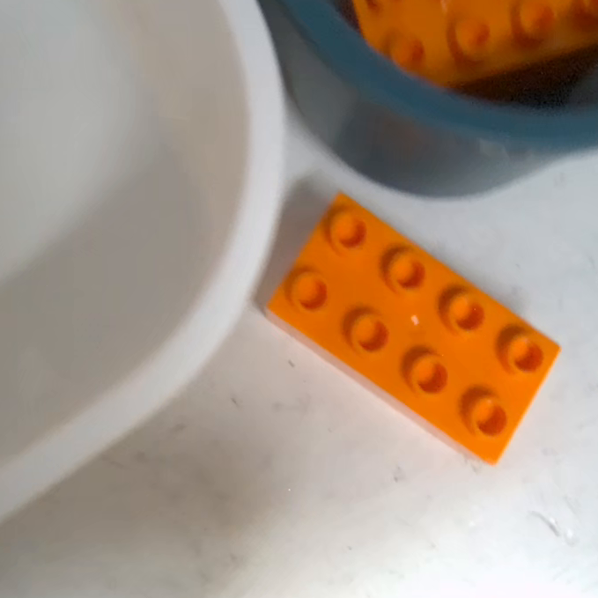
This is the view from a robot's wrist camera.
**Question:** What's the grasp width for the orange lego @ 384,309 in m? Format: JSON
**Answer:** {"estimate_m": 0.031}

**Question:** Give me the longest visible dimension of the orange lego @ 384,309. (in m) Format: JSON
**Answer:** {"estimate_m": 0.063}

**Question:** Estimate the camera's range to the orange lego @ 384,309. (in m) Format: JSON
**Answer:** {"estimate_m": 0.139}

